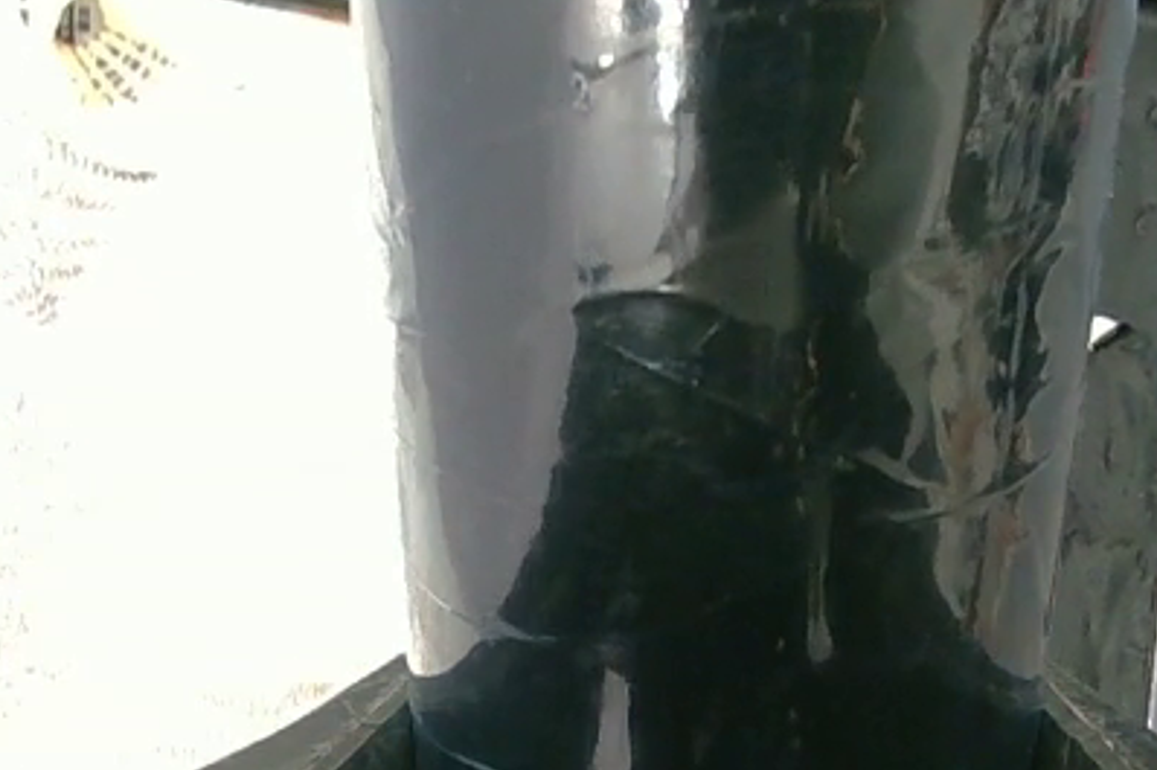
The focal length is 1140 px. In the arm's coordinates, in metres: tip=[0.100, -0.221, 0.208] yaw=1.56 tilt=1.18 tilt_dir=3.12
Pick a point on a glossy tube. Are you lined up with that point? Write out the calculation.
Glossy tube: pixel (739, 405)
Where the gripper would land, going straight down: (731, 668)
Error right in the picture ≈ 0.001 m
Error up in the picture ≈ 0.005 m
Picture right, in the arm's axes = (cos(yaw), sin(yaw)) = (cos(1.56), sin(1.56)) = (0.011, 1.000)
Picture up, in the arm's axes = (-sin(yaw), cos(yaw)) = (-1.000, 0.011)
Move = error right * picture right + error up * picture up = 0.001 * (0.011, 1.000) + 0.005 * (-1.000, 0.011) = (-0.005, 0.001) m
New position = tip + move = (0.100, -0.221) + (-0.005, 0.001) = (0.095, -0.220) m
Distance to move = sqrt((-0.005)^2 + 0.001^2) = 0.005 m
Lined up (within 0.02 m)? 0.005 < 0.02, so yes
